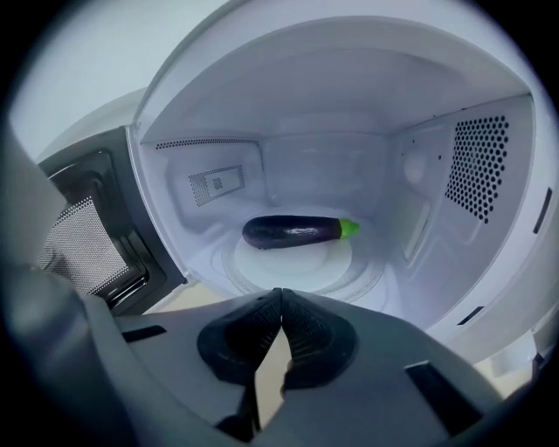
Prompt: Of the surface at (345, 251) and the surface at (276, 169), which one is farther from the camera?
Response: surface at (276, 169)

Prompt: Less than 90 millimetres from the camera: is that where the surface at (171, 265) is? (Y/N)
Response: N.

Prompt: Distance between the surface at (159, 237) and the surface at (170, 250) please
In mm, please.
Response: 26

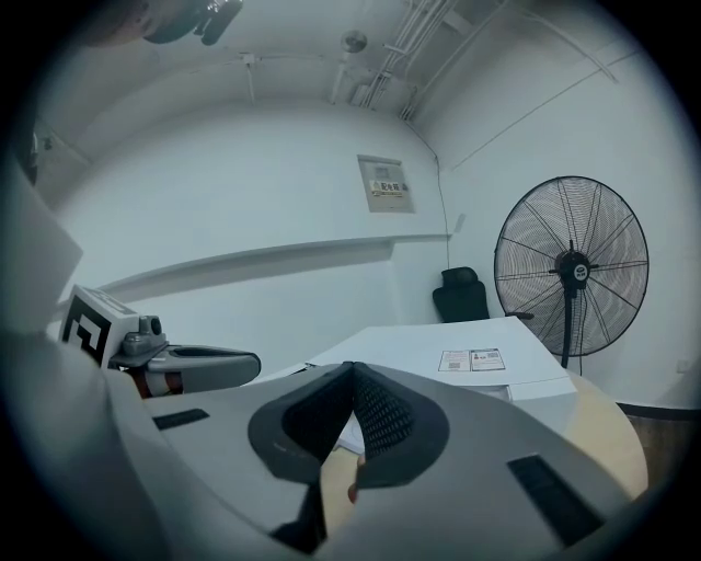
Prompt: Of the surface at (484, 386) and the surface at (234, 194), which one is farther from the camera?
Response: surface at (234, 194)

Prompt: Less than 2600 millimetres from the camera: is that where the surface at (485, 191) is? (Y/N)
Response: Y.

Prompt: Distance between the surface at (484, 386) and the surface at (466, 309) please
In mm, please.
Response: 1304

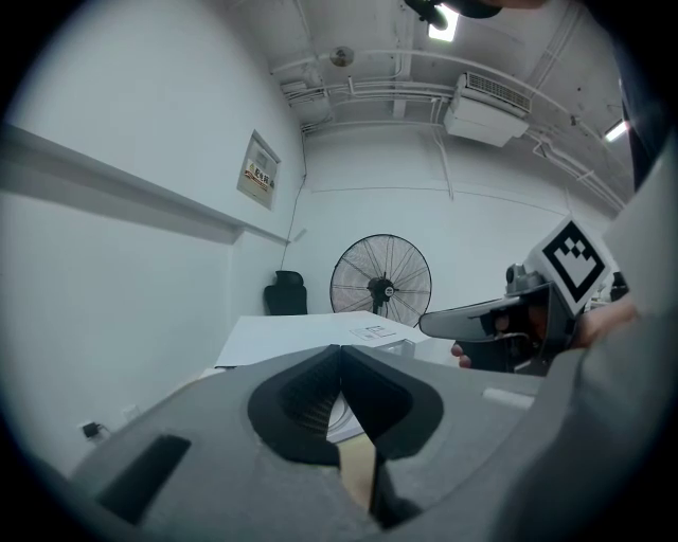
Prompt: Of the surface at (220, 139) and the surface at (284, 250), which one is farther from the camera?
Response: surface at (284, 250)

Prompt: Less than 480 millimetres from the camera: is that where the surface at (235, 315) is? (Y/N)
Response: N.

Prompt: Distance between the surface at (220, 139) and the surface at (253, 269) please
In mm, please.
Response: 970

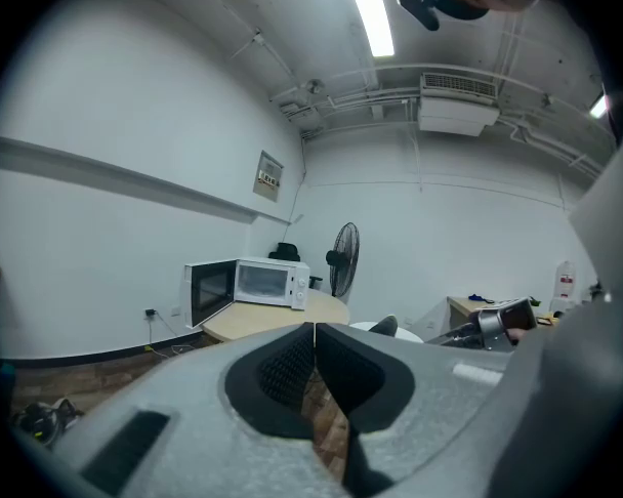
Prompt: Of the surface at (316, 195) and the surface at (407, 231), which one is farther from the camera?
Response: surface at (316, 195)

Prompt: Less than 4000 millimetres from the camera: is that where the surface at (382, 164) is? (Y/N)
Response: Y.

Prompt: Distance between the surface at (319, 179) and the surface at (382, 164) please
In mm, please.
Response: 981

